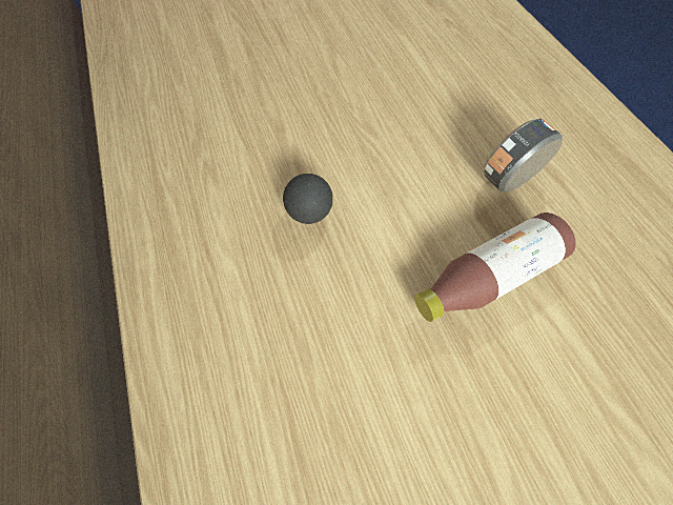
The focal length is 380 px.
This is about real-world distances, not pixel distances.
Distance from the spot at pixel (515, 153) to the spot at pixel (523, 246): 10.7 cm
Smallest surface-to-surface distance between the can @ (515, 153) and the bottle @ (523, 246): 4.7 cm
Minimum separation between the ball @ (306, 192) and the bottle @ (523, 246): 13.1 cm
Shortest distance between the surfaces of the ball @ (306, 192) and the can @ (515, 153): 18.0 cm
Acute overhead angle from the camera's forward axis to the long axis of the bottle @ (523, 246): 60 degrees
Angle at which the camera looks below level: 63 degrees
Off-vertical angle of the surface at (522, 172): 0 degrees
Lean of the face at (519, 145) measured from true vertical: 54 degrees
